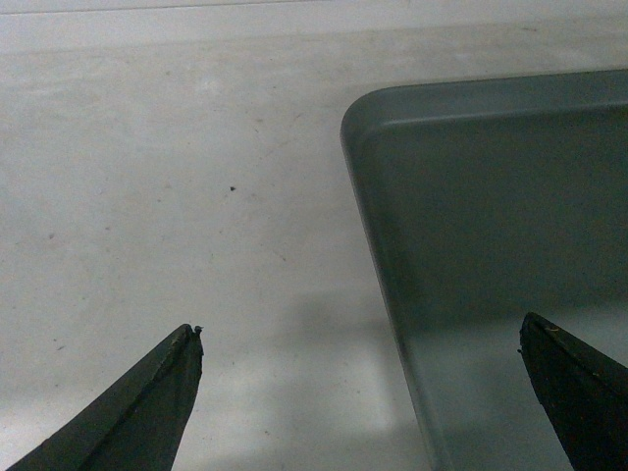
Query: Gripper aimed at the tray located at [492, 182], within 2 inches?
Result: no
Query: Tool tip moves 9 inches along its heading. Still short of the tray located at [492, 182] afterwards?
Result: no
